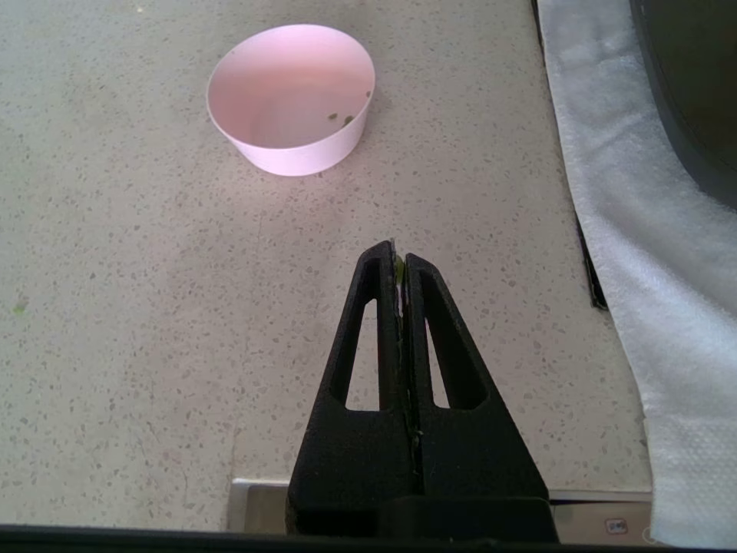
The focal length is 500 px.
**From this vantage point, how far off is the point at (199, 416) in centimetres?**
About 29.7 cm.

**16 cm — is the white cloth at pixel (712, 307) closer than that to the camera? Write 1 for yes and 0 for no.**
0

**I want to know how far the point at (2, 368) is from the camera. [centimetres]**
About 31.5 cm.

